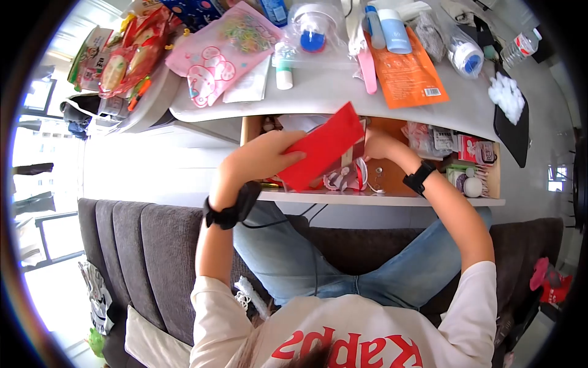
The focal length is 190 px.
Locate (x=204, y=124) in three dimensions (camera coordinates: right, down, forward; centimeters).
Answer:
(-32.1, -20.9, 54.9)

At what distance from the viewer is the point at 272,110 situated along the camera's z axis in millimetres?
308

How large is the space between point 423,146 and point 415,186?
134 millimetres

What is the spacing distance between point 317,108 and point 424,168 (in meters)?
0.199

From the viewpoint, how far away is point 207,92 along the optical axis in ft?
0.985

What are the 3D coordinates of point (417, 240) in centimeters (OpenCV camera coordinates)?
(31.8, 14.7, 42.6)

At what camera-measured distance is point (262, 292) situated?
0.474 m

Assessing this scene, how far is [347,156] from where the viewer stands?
342 millimetres

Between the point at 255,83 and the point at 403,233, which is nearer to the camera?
the point at 255,83

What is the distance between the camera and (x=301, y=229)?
1.777 feet

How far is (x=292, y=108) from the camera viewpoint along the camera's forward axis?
0.304 m

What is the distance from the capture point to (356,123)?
28.7 cm

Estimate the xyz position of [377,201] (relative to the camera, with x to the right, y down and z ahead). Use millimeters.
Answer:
(162, 31, 374)

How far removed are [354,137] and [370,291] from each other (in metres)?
0.330

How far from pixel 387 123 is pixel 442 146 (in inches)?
5.60

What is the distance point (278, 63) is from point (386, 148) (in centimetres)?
23.7

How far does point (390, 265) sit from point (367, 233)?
11.9 centimetres

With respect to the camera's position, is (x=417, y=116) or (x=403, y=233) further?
(x=403, y=233)

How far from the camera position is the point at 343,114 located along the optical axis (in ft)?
0.867

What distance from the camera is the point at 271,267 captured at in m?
0.397
